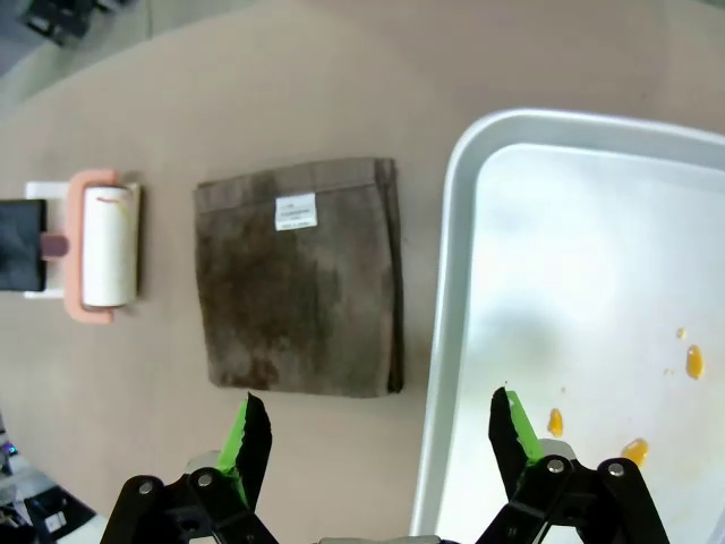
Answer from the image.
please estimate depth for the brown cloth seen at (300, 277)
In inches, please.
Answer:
Approx. 11.3 inches
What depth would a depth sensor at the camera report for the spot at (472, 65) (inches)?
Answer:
Approx. 9.8 inches
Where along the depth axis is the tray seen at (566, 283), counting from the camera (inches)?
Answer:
Approx. 9.4 inches
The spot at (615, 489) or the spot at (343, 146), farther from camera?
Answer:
The spot at (343, 146)
